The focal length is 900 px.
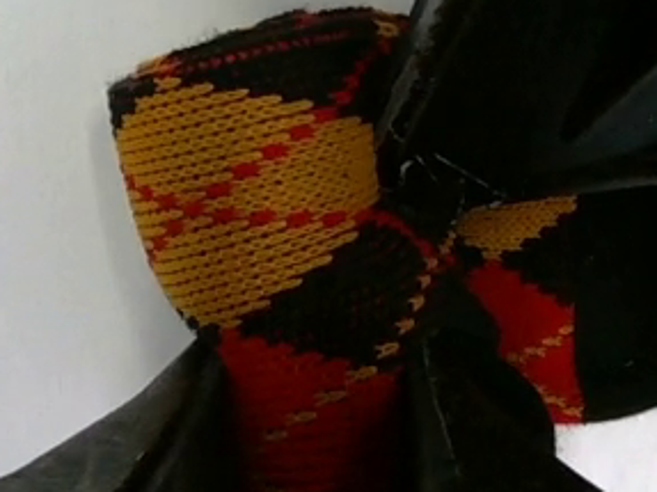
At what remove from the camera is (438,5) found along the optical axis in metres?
0.094

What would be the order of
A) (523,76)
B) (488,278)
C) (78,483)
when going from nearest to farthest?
1. (78,483)
2. (523,76)
3. (488,278)

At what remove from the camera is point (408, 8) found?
15.1 cm

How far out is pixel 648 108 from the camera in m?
0.103

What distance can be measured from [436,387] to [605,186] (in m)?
0.035

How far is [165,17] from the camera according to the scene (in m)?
0.146

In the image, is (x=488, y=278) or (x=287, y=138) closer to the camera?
(x=287, y=138)

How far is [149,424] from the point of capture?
10.1 cm

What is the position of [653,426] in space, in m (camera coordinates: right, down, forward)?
(0.067, 0.037, 0.184)

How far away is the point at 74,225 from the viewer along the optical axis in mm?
153

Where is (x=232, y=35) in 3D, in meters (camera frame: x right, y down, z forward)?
(-0.013, -0.028, 0.118)

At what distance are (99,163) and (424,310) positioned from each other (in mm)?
63

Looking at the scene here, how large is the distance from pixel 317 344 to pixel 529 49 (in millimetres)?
45

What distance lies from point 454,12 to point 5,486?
0.211 ft

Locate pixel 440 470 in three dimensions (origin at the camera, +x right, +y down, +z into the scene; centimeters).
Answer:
(1.1, 2.2, 8.9)

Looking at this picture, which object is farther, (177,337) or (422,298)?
(177,337)

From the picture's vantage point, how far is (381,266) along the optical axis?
11.6cm

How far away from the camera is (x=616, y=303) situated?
15.4cm

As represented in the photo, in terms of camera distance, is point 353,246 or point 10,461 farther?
point 10,461

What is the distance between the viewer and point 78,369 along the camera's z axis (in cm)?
16.1

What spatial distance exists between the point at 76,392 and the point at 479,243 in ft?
0.249

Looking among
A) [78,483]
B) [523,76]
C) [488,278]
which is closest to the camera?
[78,483]
